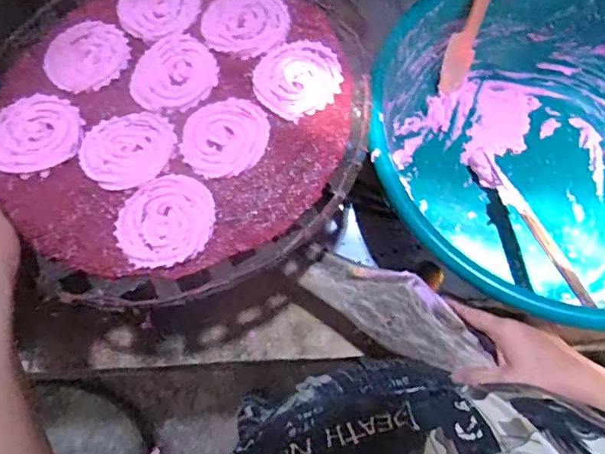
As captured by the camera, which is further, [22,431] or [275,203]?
[275,203]

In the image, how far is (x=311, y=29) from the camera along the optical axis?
52.0 centimetres

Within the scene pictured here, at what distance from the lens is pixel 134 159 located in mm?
486

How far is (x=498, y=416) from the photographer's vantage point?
1.067ft

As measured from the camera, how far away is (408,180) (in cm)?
66.4

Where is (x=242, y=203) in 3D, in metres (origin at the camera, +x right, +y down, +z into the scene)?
(-0.051, -0.022, 0.461)

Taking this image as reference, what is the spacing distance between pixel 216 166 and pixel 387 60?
8.99 inches

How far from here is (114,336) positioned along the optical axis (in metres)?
0.652

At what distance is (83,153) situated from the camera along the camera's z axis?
19.39 inches

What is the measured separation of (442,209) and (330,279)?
20.7 cm

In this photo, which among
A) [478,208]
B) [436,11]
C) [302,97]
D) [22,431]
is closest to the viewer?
[22,431]

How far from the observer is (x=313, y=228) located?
44.0cm

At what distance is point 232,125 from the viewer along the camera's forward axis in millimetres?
487

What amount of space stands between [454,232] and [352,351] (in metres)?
0.189

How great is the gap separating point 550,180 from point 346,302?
1.091 feet

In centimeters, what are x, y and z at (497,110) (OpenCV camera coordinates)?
(26.6, -15.9, 68.3)

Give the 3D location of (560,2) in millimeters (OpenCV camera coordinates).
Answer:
(331, -287, 618)

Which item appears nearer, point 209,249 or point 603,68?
point 209,249

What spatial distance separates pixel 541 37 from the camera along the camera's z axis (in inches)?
25.90

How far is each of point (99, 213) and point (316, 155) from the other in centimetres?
19.5

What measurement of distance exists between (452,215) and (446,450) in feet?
1.293

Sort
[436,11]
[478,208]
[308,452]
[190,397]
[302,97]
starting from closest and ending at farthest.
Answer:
[308,452], [302,97], [436,11], [478,208], [190,397]

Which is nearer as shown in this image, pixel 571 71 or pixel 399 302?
pixel 399 302
